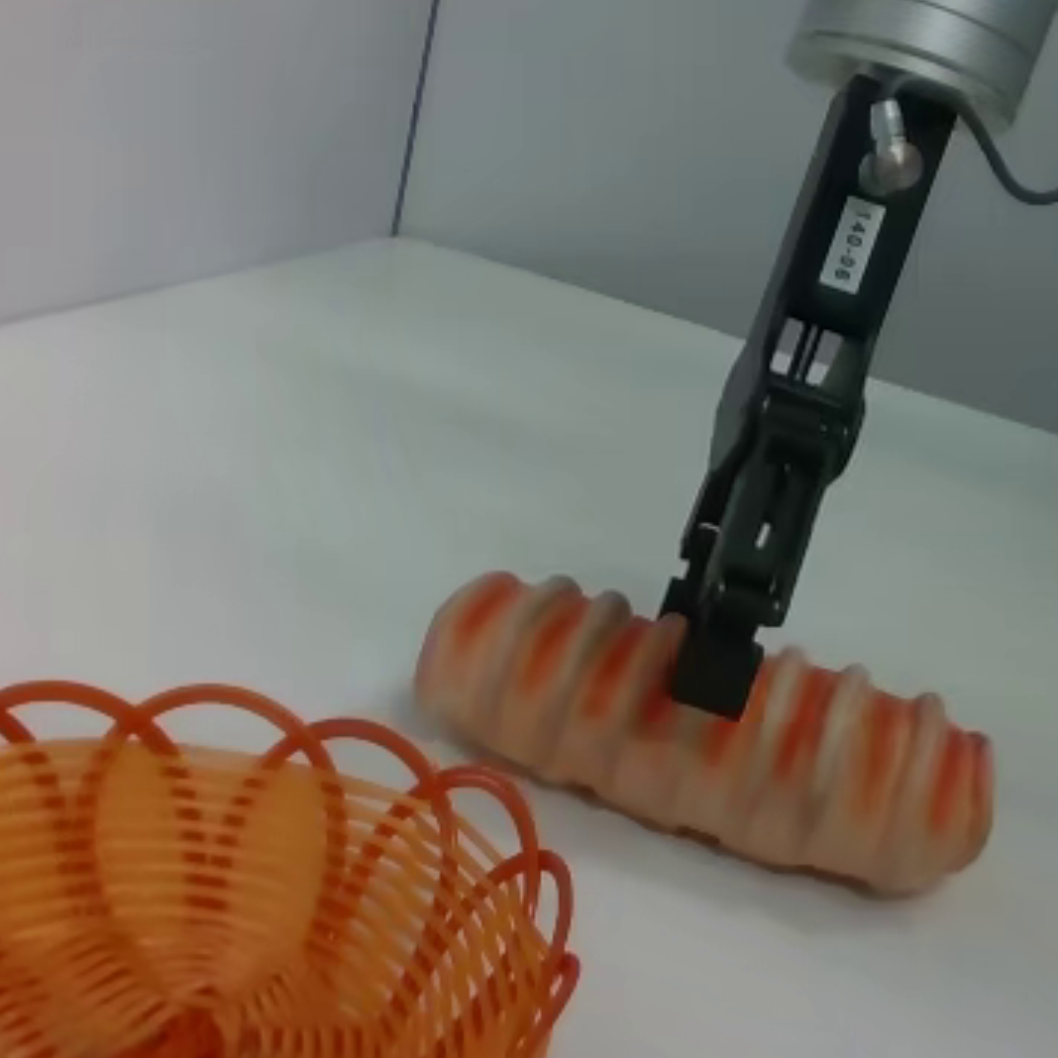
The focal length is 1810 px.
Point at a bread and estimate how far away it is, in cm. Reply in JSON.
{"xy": [845, 780], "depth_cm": 40.2}
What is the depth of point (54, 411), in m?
0.595
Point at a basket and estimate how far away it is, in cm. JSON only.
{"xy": [132, 961], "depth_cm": 32.3}
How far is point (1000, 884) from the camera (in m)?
0.431
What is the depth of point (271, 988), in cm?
32.4
